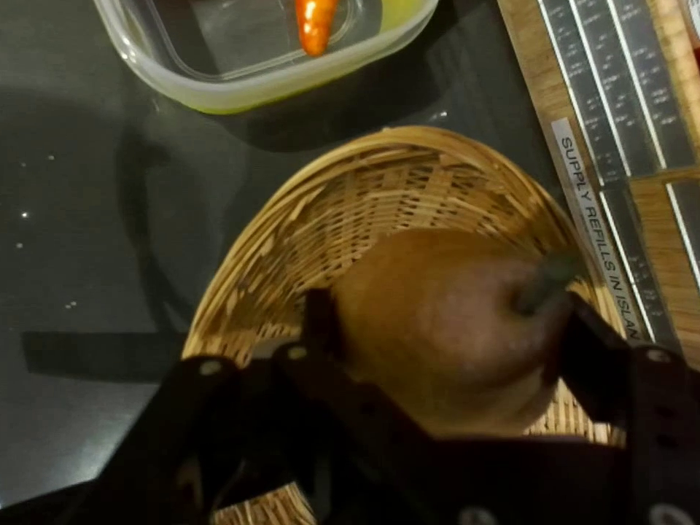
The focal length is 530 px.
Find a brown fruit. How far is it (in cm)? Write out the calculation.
Pixel: (457, 356)
Opposite edges: (337, 313), (556, 352)
Size in pixels = sqrt((556 - 337)^2 + (352 - 313)^2) = 222 px
True size: about 5.5 cm
Depth = focal length * true size / size in pixels = 530 * 5.5 / 222 = 13.1 cm
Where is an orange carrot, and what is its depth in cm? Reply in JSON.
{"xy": [314, 35], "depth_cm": 21.1}
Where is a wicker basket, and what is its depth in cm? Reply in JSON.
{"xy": [412, 177], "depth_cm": 19.1}
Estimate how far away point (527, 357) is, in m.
0.124
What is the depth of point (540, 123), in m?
0.252
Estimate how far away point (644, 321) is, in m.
0.239
